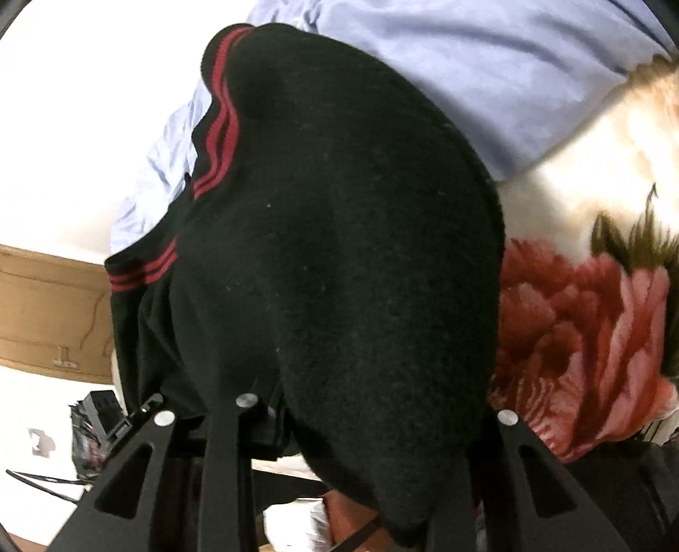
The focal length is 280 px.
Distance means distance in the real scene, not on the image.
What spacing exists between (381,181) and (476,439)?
0.273 ft

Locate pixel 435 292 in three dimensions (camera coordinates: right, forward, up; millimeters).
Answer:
(26, 72, -4)

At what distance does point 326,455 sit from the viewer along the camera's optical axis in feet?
0.24

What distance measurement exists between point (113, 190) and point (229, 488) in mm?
1755

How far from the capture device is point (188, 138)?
1.832ft

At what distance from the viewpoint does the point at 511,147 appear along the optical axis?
0.483 feet

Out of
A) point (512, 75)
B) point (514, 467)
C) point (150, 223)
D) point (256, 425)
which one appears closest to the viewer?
point (514, 467)

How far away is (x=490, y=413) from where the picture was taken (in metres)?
0.07

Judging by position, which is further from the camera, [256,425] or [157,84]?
[157,84]

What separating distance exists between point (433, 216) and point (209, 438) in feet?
0.29

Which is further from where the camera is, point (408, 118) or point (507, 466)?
point (408, 118)

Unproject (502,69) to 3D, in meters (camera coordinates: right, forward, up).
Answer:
(0.100, 0.110, 0.126)

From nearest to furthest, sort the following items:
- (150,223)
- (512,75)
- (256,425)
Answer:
1. (256,425)
2. (512,75)
3. (150,223)

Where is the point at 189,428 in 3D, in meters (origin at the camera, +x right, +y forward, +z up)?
(-0.046, 0.067, -0.047)

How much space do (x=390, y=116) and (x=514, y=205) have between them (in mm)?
123

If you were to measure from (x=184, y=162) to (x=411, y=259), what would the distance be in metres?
0.68

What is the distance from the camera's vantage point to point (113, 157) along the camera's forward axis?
95.5 cm

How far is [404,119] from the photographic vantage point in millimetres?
89

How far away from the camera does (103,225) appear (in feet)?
4.37

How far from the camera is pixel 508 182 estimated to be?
161 mm

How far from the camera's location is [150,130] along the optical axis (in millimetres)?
931

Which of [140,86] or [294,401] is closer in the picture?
[294,401]

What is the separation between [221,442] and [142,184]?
99.1cm
